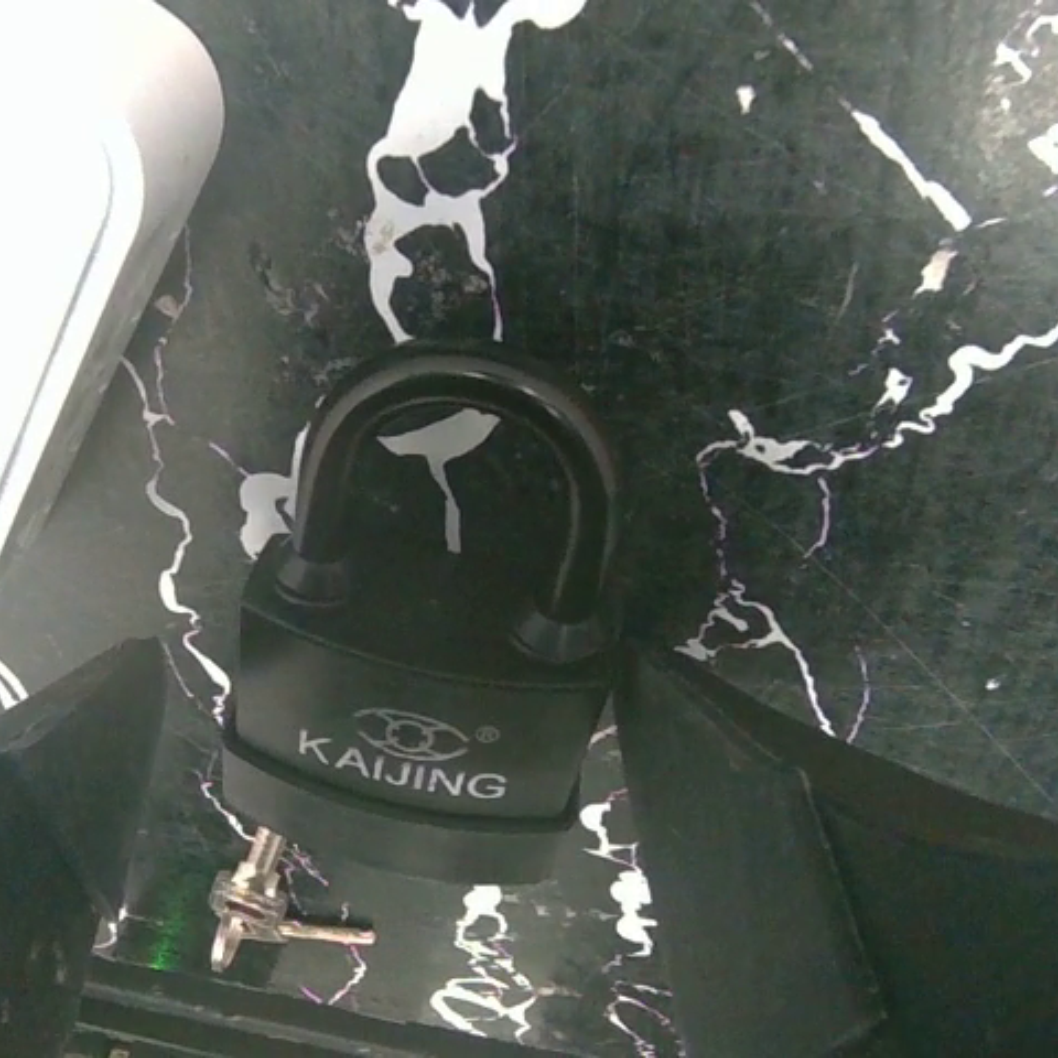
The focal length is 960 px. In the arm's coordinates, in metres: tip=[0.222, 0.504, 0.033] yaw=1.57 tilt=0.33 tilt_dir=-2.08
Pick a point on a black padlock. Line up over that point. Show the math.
Black padlock: at (428, 671)
Spot straight below the gripper: (350, 651)
Gap right in the image ≈ 0.016 m
Gap up in the image ≈ 0.015 m (as if seen from straight overhead; perspective puts the point's pixel below the landing spot)
Image right, in the arm's axes = (cos(yaw), sin(yaw)) = (cos(1.57), sin(1.57)) = (0.001, 1.000)
Image up, in the arm's axes = (-sin(yaw), cos(yaw)) = (-1.000, 0.001)
Move = gap right × image right + gap up × image up = 0.016 × (0.001, 1.000) + 0.015 × (-1.000, 0.001) = (-0.015, 0.016) m
Target = tip + move = (0.222, 0.504) + (-0.015, 0.016) = (0.207, 0.520) m
Length of the move = √((-0.015)² + 0.016²) = 0.022 m
Already lined up (within 0.02 m)? 0.022 ≥ 0.02, so no
